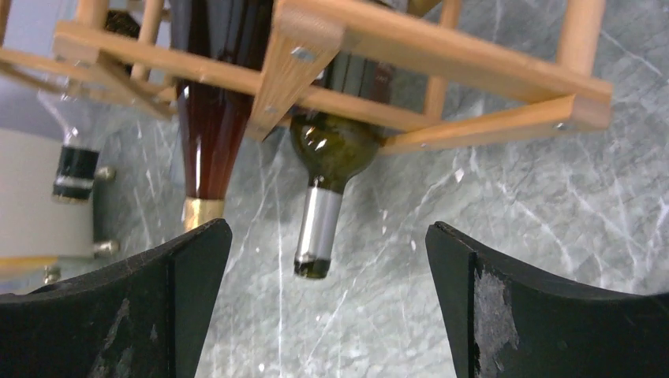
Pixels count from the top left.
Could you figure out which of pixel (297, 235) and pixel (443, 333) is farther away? pixel (297, 235)
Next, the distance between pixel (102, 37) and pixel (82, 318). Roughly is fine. 7 inches
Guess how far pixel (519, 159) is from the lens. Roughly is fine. 11 inches
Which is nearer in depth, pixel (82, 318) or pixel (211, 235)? pixel (82, 318)
